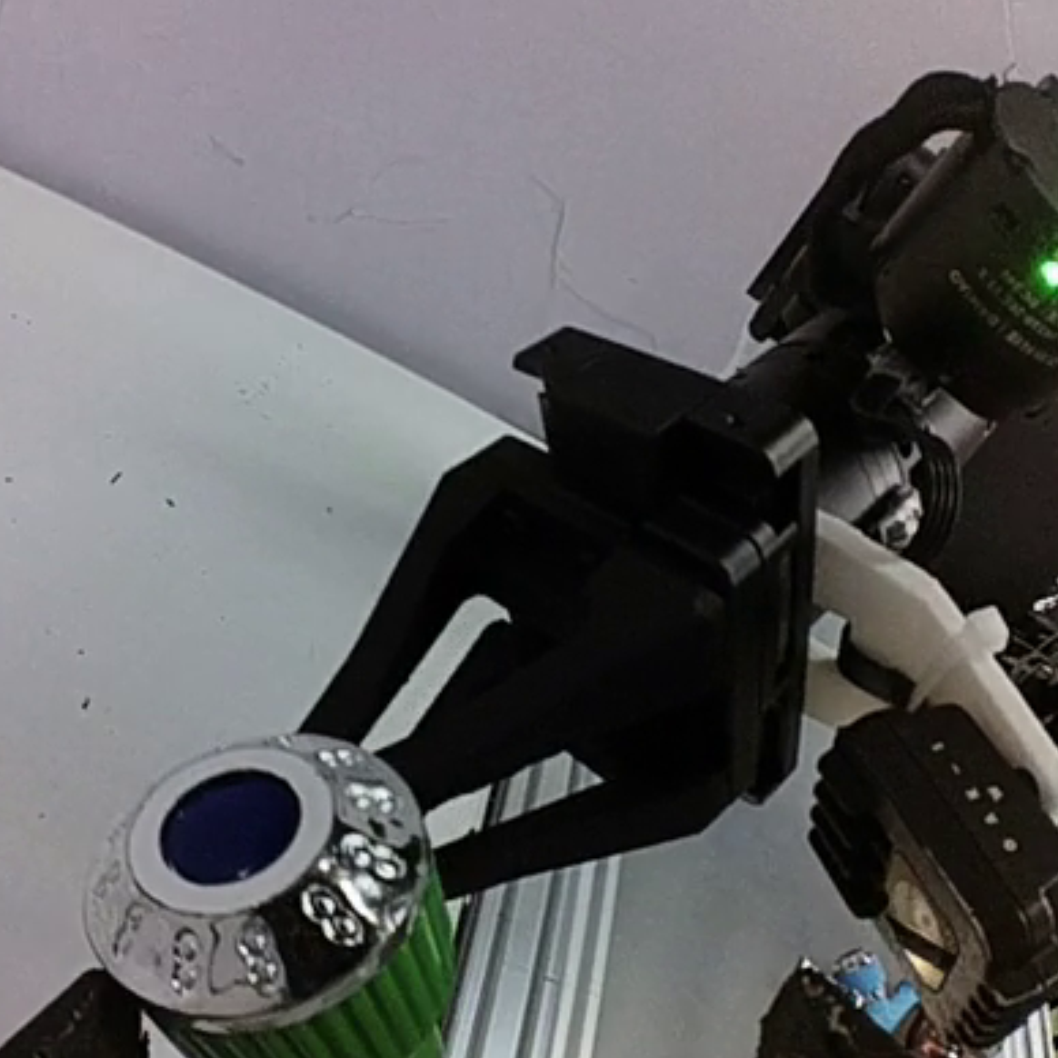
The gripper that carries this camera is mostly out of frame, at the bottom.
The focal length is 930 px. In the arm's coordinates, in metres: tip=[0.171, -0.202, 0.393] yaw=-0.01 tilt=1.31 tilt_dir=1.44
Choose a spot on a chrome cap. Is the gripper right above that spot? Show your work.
Chrome cap: pixel (263, 890)
Where the gripper would land: (447, 1027)
Error right in the image ≈ -0.025 m
Error up in the image ≈ 0.007 m
Image right, in the arm's axes = (cos(yaw), sin(yaw)) = (cos(-0.01), sin(-0.01)) = (1.000, -0.010)
Image up, in the arm's axes = (-sin(yaw), cos(yaw)) = (0.010, 1.000)
Move = error right × image right + error up × image up = -0.025 × (1.000, -0.010) + 0.007 × (0.010, 1.000) = (-0.025, 0.007) m
Target = tip + move = (0.171, -0.202) + (-0.025, 0.007) = (0.146, -0.195) m
Length of the move = √((-0.025)² + 0.007²) = 0.026 m
Lined up (within 0.02 m)? 0.026 ≥ 0.02, so no
